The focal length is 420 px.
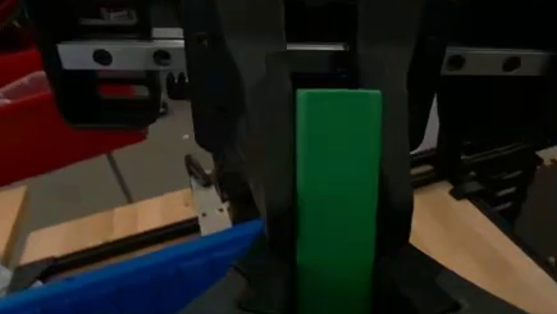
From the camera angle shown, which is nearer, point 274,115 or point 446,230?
point 274,115

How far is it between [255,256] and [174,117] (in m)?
2.737

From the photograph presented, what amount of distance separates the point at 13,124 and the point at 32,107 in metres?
0.061

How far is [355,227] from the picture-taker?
0.264 ft

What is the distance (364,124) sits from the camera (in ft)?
0.260

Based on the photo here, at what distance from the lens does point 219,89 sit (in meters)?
0.140

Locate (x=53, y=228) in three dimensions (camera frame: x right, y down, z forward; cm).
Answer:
(-41.6, 13.3, 77.0)

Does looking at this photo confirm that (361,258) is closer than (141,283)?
Yes

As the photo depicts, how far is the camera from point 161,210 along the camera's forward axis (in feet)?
2.508

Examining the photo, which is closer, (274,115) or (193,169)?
(274,115)

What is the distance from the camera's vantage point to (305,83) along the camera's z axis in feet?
0.495

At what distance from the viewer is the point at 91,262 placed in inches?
26.88

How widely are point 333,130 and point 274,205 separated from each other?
2.0 centimetres

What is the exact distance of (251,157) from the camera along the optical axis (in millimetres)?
101

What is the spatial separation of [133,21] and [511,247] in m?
0.624

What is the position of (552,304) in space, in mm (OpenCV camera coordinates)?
(351, 189, 514)

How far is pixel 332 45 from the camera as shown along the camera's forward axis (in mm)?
149

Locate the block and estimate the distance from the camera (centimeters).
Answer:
(336, 236), 8.0 centimeters
